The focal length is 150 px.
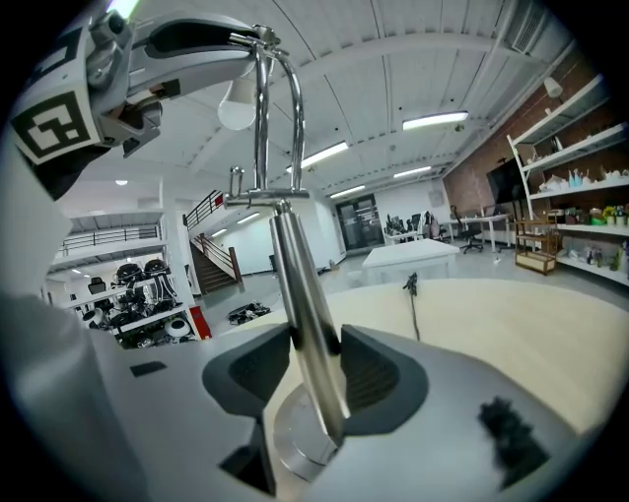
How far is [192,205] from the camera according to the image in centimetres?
673.6

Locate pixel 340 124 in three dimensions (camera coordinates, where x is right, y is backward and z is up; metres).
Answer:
(0.470, -2.247, 2.346)

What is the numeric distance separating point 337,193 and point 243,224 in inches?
153.66

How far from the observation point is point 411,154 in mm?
3563

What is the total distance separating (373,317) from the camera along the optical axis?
0.353 meters

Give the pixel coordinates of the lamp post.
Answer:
(294,284)

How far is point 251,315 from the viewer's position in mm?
2327

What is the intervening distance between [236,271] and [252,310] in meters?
3.176

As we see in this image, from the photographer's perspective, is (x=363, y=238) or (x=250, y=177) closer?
(x=250, y=177)

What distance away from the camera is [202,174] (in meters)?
2.539

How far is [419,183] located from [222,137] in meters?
6.348

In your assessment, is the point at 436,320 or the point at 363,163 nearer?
the point at 436,320

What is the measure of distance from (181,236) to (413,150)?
23.763 feet

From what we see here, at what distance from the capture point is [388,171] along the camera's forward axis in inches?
177.86

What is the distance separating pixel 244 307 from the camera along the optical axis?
262.9 centimetres

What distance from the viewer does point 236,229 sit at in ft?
19.016

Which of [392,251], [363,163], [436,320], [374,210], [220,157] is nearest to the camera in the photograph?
[436,320]

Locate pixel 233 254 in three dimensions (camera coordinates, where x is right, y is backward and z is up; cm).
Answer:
(-306.6, -520.7, -12.2)
